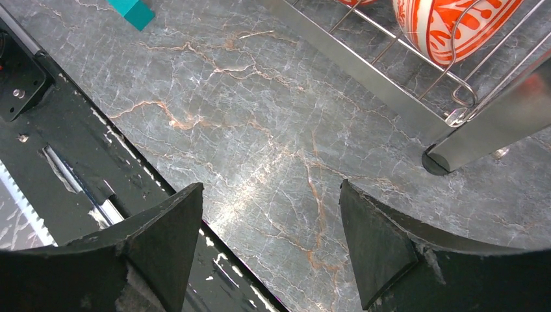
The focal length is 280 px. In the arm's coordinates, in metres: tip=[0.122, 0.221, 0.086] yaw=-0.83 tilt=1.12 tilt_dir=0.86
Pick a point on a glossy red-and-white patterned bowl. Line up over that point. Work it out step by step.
Glossy red-and-white patterned bowl: at (427, 17)
Where the gripper would land: (296, 198)
Offset right in the image ~ 0.080 m
Offset up in the image ~ 0.074 m
Image right, in the arm's axes = (cos(yaw), sin(yaw)) = (cos(-0.83), sin(-0.83)) = (0.675, -0.738)
Image up, in the arm's axes = (-sin(yaw), cos(yaw)) = (0.738, 0.675)
Move = offset right * image right + offset up * image up = 0.080 * (0.675, -0.738) + 0.074 * (0.738, 0.675) = (0.109, -0.009) m
New position = tip + move = (0.122, 0.221) + (0.109, -0.009) = (0.231, 0.212) m
Distance to move = sqrt(0.109**2 + (-0.009)**2) = 0.109 m
Lined up to begin with (within 0.02 m)? 0.109 >= 0.02, so no
